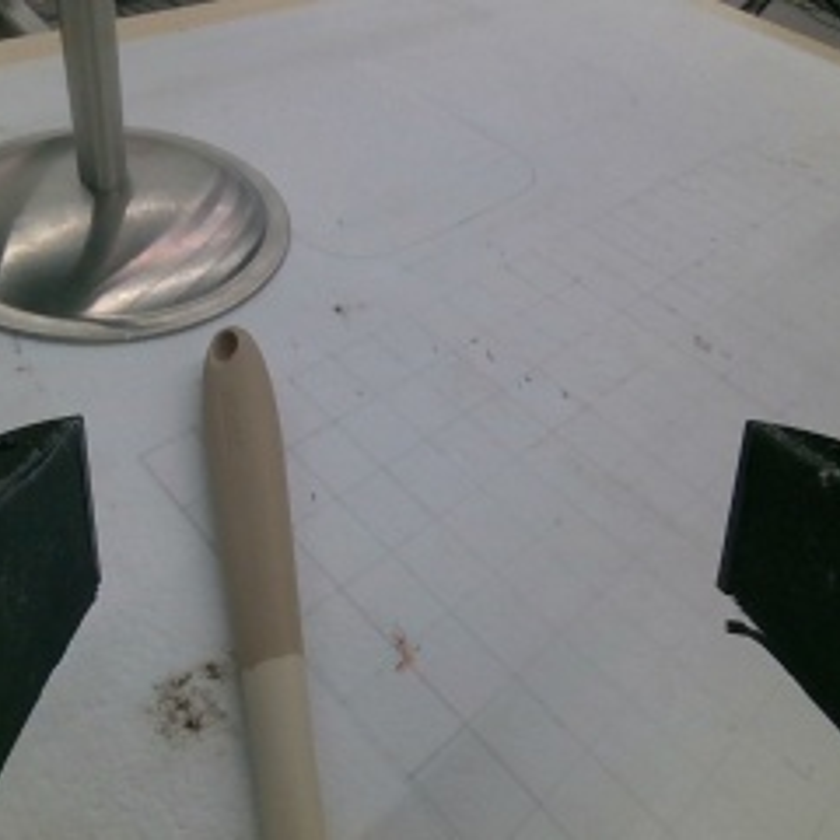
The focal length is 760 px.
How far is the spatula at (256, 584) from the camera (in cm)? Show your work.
Real span ≈ 1.8 cm
Edge pixels: (225, 588), (295, 580)
Span in pixels = √((295 - 225)² + (588 - 580)²) = 70 px
Depth = focal length · real span / span in pixels = 760 · 1.8 / 70 = 19.5 cm
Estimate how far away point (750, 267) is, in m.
0.346
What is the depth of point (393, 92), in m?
0.424
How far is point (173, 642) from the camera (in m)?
0.194
